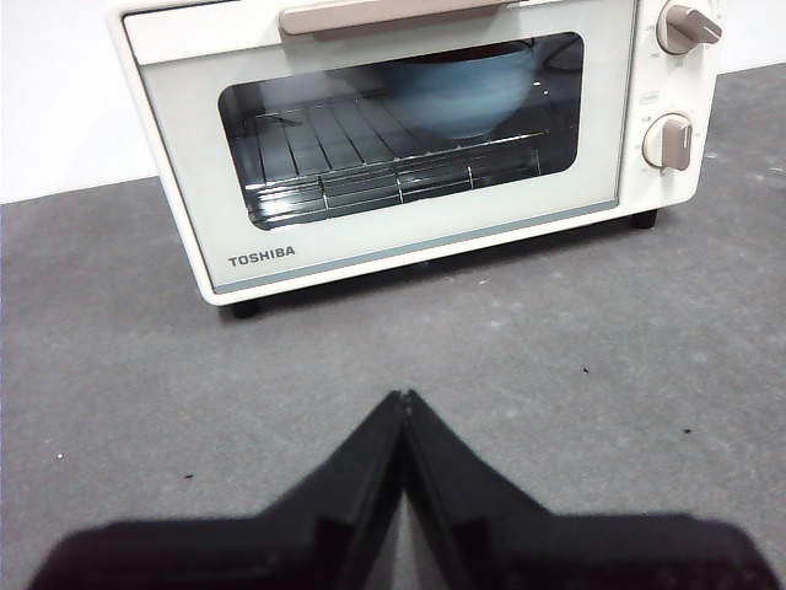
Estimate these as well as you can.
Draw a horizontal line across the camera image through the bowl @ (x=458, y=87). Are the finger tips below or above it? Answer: Below.
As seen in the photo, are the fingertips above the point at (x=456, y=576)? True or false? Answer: True.
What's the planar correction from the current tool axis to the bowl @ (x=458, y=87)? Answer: Right 1.3 in and up 2.8 in.
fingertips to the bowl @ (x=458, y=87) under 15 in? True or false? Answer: True.
